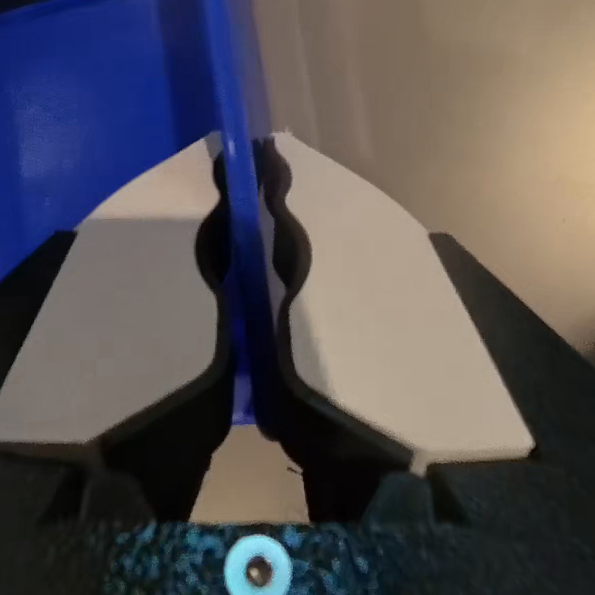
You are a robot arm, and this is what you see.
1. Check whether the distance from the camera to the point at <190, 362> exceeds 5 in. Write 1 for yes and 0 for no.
0
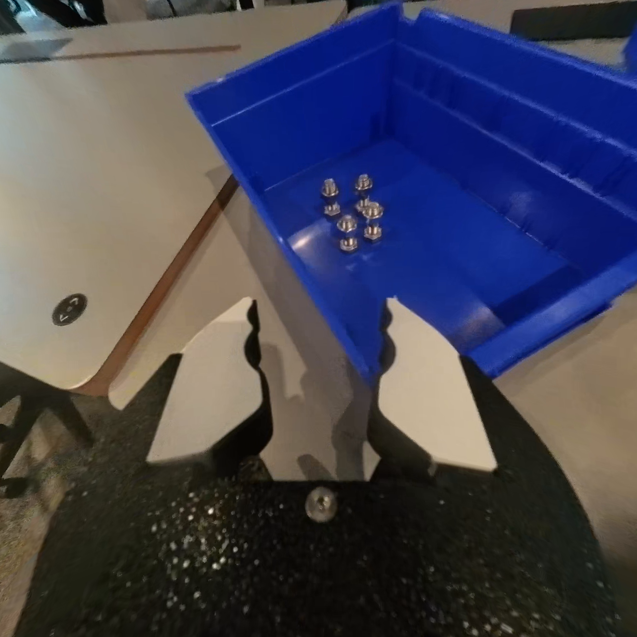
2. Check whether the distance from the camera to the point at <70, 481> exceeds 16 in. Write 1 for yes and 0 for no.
1
